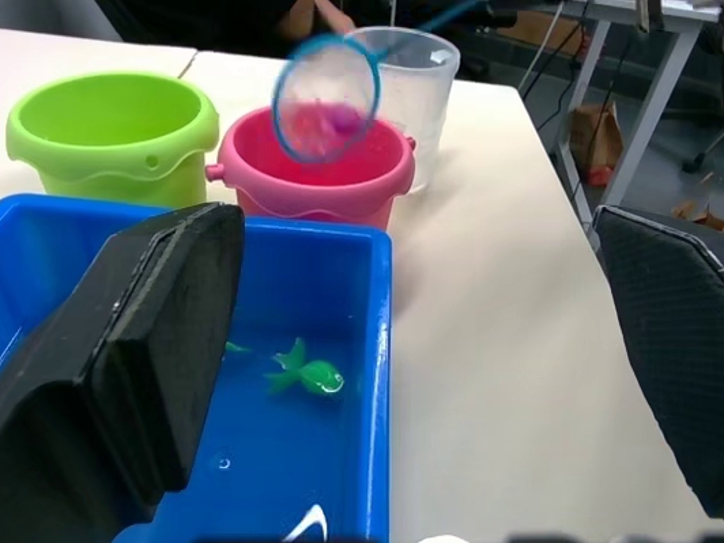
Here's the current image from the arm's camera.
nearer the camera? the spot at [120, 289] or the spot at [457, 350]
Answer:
The spot at [120, 289].
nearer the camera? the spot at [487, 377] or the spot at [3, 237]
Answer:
The spot at [3, 237].
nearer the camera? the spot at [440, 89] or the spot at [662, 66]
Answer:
The spot at [440, 89].
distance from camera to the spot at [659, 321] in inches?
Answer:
3.0 inches.
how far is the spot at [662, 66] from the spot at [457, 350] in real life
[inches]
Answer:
44.6 inches.
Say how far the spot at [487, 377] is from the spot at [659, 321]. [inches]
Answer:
8.7 inches.
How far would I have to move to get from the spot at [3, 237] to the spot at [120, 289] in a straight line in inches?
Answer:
9.0 inches.
